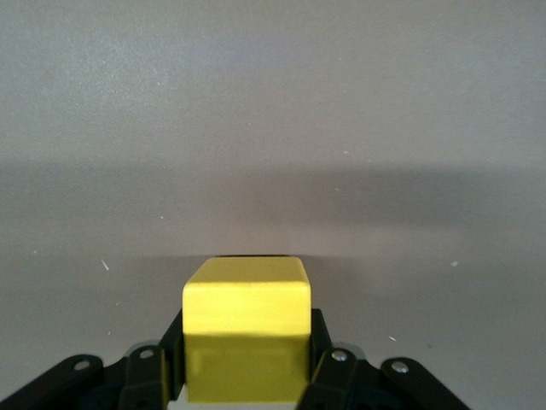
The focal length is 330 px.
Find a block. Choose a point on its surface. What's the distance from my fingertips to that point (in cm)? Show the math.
Where the fingertips would meet: pixel (253, 326), depth ≈ 16.4 cm
Block: pixel (245, 303), depth ≈ 12.9 cm
Ahead = object depth - fingertip depth = 12.9 - 16.4 = -3.5 cm
Right of the fingertips ≈ -0.1 cm
Down from the fingertips ≈ -2.2 cm
Straight-line distance = √(ahead² + right² + down²) = √((-3.5)² + (-0.1)² + (-2.2)²) = 4.1 cm
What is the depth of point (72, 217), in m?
0.18
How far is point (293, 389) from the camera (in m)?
0.13
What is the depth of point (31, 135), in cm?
16.6
